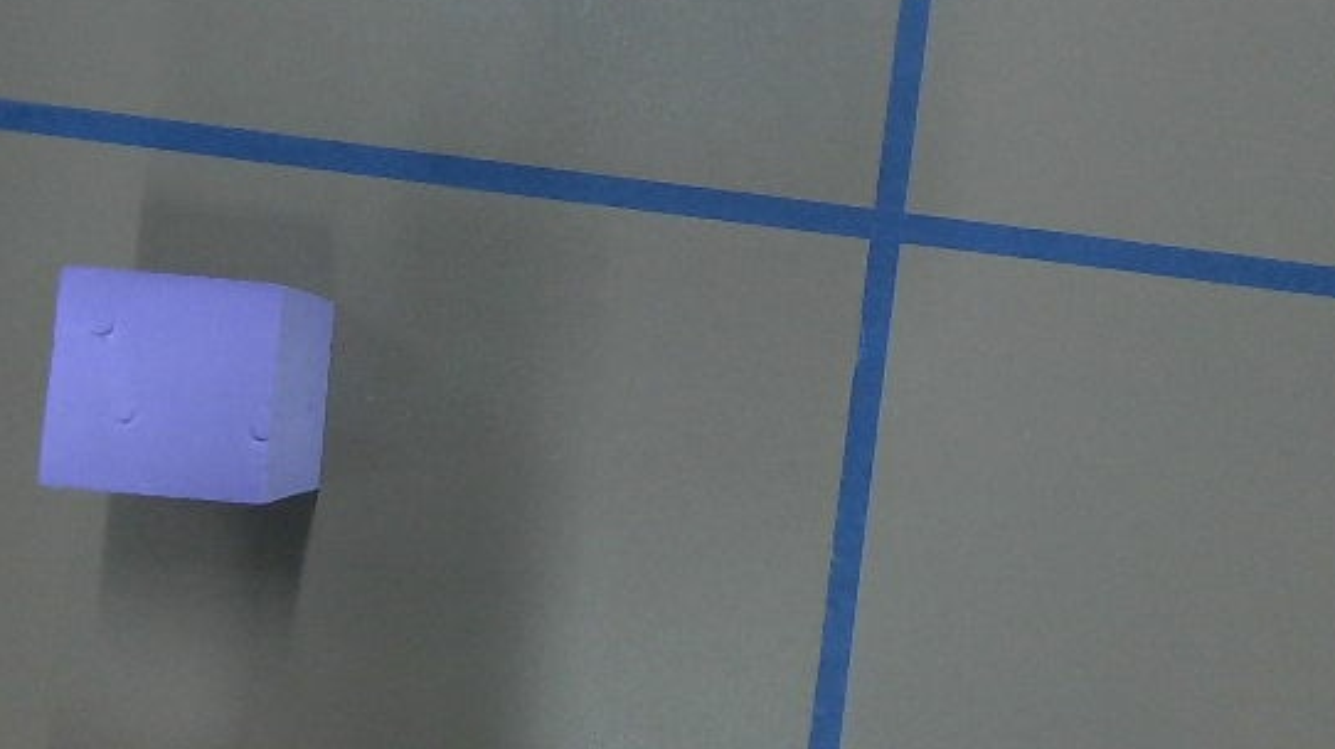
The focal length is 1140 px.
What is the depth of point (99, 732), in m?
0.364
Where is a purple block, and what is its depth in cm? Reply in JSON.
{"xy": [188, 380], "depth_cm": 30.6}
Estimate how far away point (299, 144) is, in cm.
37.0
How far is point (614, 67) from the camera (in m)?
0.374
